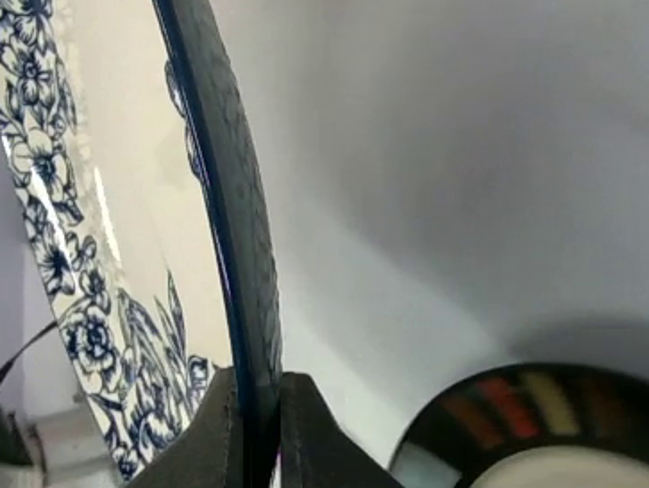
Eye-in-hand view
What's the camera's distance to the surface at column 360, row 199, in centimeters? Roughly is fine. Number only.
34
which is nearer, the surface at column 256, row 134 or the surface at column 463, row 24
surface at column 463, row 24
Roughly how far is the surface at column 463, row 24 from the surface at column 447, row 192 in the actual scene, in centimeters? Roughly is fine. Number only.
6
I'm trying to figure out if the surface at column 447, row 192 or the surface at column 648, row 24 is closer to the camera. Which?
surface at column 648, row 24
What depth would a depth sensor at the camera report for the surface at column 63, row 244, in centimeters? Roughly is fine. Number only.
27
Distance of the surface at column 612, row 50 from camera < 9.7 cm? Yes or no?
No.
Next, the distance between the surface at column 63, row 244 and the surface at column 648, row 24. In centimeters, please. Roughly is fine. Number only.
22
